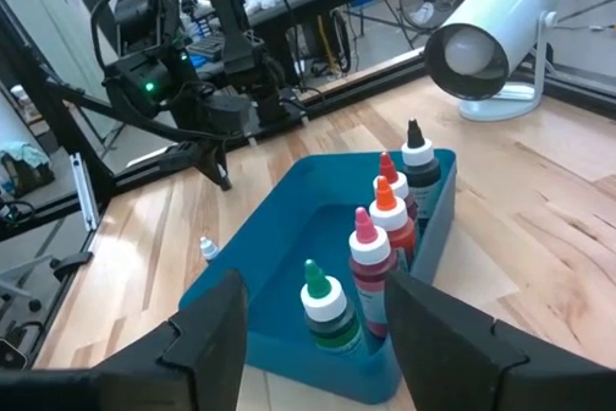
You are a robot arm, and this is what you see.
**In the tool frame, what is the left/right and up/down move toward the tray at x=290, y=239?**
0.1 inches right / 5.3 inches down

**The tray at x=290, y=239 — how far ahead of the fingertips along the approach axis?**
approximately 13.2 inches

